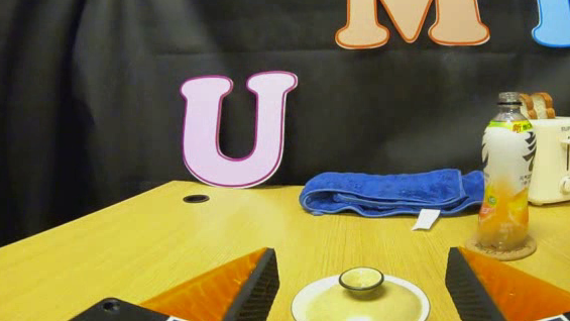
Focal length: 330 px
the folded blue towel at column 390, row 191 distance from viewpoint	519 millimeters
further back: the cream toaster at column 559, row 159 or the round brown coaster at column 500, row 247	the cream toaster
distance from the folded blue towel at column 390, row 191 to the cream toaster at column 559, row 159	288 millimeters
